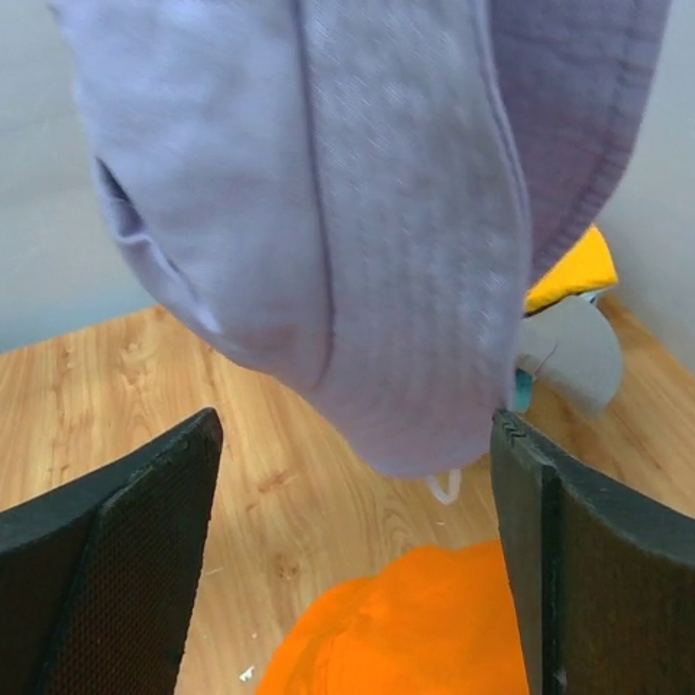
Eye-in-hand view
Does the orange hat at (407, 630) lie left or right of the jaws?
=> I'd say right.
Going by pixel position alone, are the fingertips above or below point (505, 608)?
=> In the photo, the fingertips are above point (505, 608).
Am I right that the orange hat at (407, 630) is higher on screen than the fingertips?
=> No.
